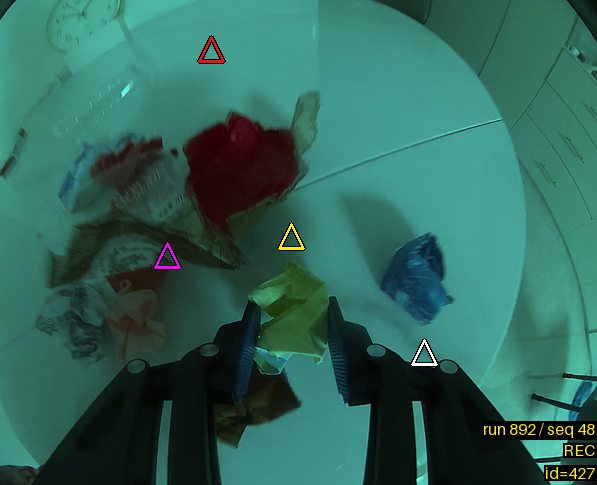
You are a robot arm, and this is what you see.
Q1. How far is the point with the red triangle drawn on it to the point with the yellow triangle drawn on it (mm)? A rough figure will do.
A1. 318 millimeters

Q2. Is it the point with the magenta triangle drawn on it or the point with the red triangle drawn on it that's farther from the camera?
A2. The point with the red triangle drawn on it

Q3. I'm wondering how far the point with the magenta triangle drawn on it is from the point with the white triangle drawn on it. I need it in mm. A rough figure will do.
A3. 159 millimeters

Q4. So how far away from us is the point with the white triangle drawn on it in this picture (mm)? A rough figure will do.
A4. 127 millimeters

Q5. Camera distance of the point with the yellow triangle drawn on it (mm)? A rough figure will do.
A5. 154 millimeters

